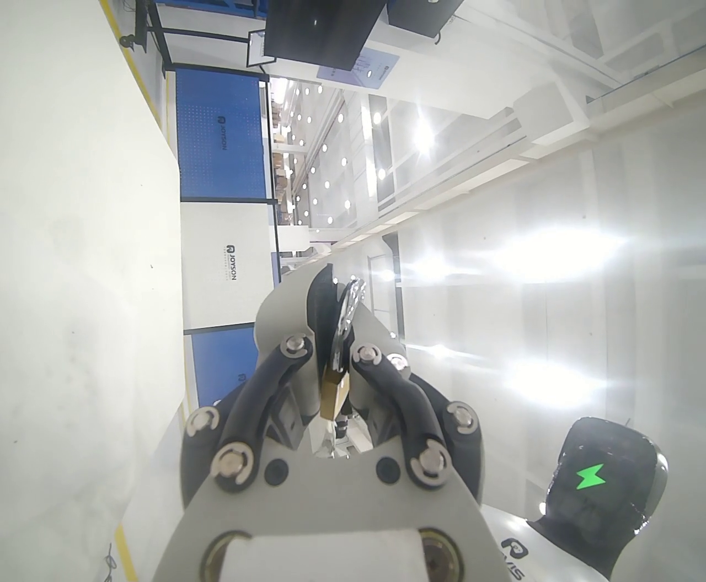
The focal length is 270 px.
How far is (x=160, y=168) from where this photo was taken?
51.0 cm

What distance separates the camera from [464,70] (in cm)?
301.5

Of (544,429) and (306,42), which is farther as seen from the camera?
(544,429)

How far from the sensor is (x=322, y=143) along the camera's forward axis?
637.9cm

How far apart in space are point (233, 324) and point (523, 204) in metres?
4.265

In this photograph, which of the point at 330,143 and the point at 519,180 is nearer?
the point at 519,180

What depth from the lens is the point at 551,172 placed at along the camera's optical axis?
342.9 cm

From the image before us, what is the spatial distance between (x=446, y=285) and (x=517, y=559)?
461.8 centimetres

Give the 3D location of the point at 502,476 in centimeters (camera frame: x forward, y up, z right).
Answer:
(394.4, -290.8, 249.9)

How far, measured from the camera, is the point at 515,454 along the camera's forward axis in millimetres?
3797

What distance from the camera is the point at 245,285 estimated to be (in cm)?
309.0

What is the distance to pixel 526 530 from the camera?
0.377m

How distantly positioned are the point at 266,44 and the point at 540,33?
10.114 ft

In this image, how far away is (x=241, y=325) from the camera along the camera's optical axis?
122.75 inches

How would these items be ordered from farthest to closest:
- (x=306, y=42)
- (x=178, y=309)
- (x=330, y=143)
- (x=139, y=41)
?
(x=330, y=143)
(x=306, y=42)
(x=139, y=41)
(x=178, y=309)

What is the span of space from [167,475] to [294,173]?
6443mm

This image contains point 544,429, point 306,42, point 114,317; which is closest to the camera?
point 114,317

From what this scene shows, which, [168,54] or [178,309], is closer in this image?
[178,309]

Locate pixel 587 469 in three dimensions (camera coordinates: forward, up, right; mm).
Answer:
(444, -330, 450)

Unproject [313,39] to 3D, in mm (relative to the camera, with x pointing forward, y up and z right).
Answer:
(2095, 2102, -249)

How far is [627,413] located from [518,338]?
1.452 meters

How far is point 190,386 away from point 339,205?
16.602 ft

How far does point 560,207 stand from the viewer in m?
3.352
